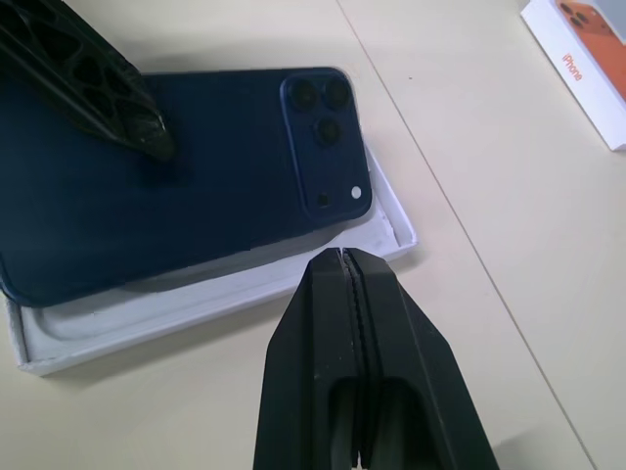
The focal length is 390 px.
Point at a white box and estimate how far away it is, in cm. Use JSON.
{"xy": [210, 293], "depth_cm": 17.2}
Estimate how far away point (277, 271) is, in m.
0.185
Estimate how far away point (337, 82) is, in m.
0.194
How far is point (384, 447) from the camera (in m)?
0.062
